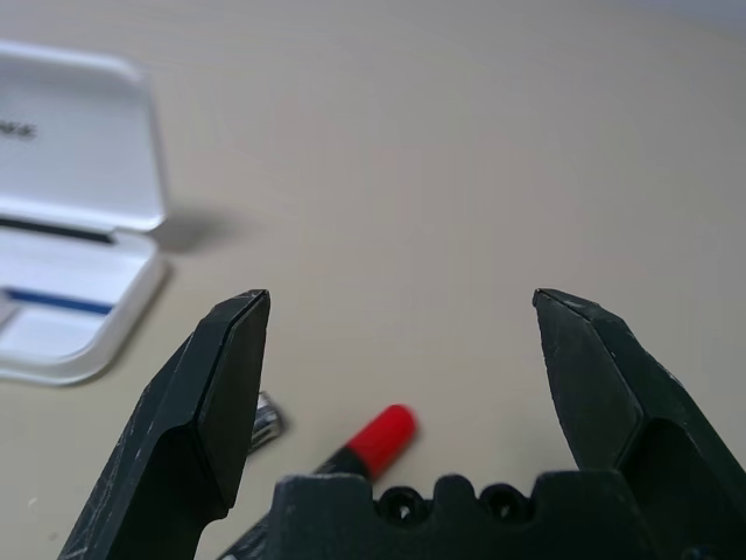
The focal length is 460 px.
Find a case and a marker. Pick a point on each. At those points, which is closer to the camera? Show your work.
Case: at (82, 177), depth ≈ 23.9 cm
Marker: at (374, 448), depth ≈ 17.6 cm
Depths: 17.6 < 23.9
Closer: marker
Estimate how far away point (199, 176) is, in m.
0.33
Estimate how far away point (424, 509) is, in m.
0.06
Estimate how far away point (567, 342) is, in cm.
10.4
